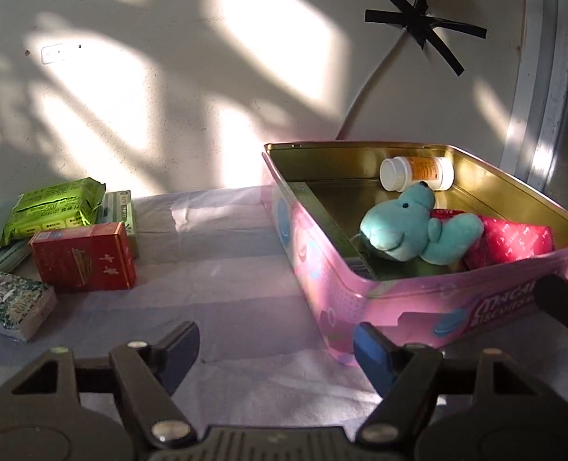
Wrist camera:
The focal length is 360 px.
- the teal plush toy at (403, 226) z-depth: 304 mm
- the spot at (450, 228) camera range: 299 mm
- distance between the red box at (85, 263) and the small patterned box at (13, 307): 76 mm
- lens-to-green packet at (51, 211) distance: 309 mm
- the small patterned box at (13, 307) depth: 220 mm
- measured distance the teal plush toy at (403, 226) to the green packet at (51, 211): 347 mm
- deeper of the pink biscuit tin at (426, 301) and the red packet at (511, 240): The red packet
